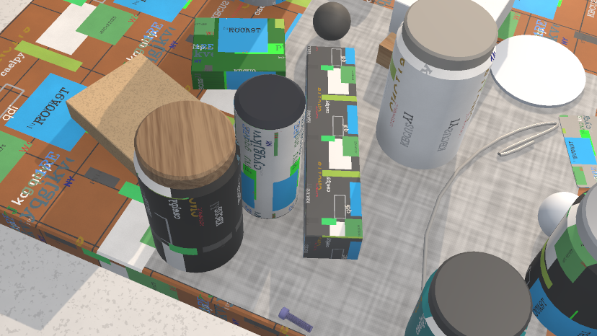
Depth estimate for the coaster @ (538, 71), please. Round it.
About 71 cm
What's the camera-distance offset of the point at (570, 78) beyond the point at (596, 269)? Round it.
About 24 cm
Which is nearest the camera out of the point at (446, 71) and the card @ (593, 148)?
The point at (446, 71)
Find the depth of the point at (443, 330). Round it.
About 46 cm
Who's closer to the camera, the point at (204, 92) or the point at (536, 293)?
The point at (536, 293)
